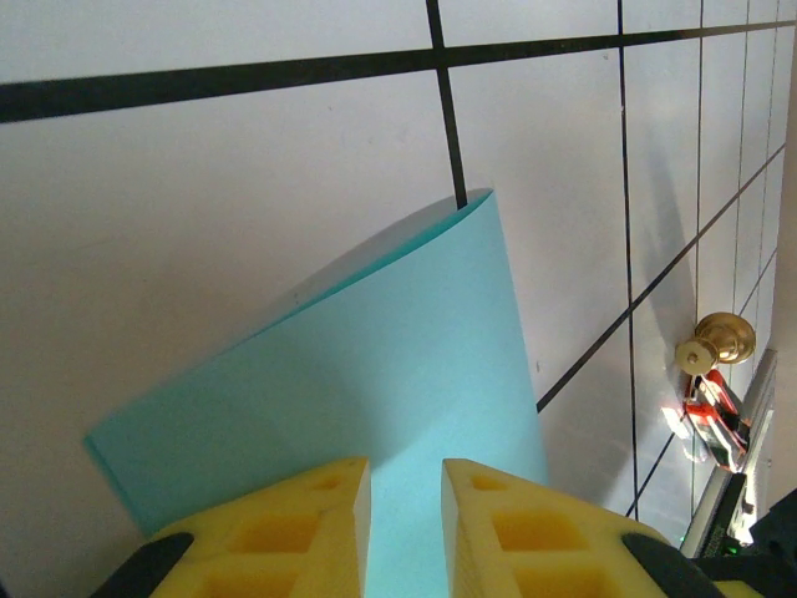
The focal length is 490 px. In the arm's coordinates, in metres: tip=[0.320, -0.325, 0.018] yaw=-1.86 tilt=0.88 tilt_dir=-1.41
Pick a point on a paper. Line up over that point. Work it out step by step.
Paper: pixel (400, 368)
Going straight down, the gripper lands at: (369, 466)
Offset right in the image: about 0.009 m
Offset up in the image: about 0.019 m
Image right, in the arm's axes = (cos(yaw), sin(yaw)) = (cos(-1.86), sin(-1.86)) = (-0.285, -0.958)
Image up, in the arm's axes = (-sin(yaw), cos(yaw)) = (0.958, -0.285)
Move = offset right * image right + offset up * image up = 0.009 * (-0.285, -0.958) + 0.019 * (0.958, -0.285) = (0.016, -0.014) m
Goal = tip + move = (0.320, -0.325) + (0.016, -0.014) = (0.336, -0.339) m
Distance to move = sqrt(0.016^2 + (-0.014)^2) = 0.021 m
Lined up to begin with (within 0.02 m)? 0.021 >= 0.02, so no
